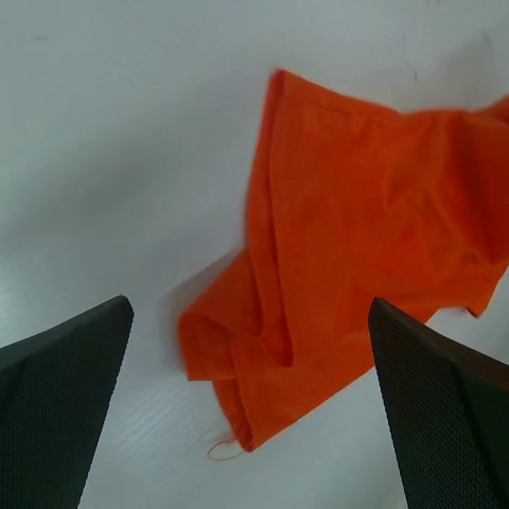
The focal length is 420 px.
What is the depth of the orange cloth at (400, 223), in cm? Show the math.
True span ≈ 22.5 cm
Endpoints: (318, 86), (449, 305)
Apparent span = sqrt((449 - 318)^2 + (305 - 86)^2) = 255 px
Depth = focal length * true span / apparent span = 420 * 22.5 / 255 = 37.1 cm
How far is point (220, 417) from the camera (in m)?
0.298
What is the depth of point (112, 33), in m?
0.257
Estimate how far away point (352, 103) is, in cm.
34.1
